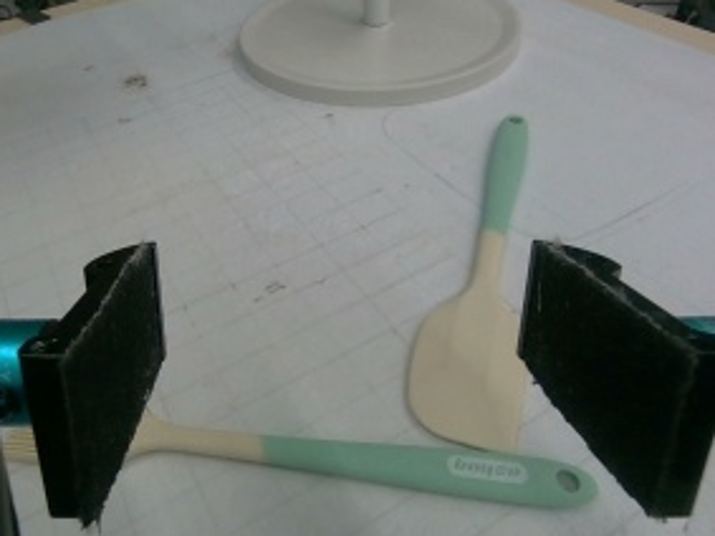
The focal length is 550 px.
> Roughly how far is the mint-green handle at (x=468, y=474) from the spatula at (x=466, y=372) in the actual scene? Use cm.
4.2 cm
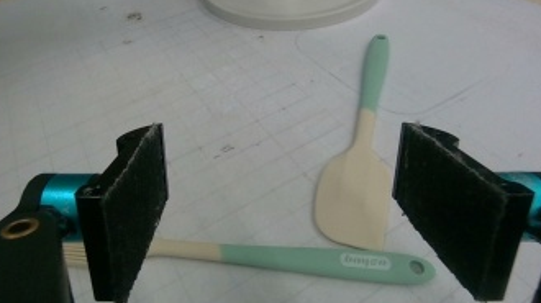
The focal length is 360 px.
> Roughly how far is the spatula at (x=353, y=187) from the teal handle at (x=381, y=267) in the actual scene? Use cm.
5.2 cm
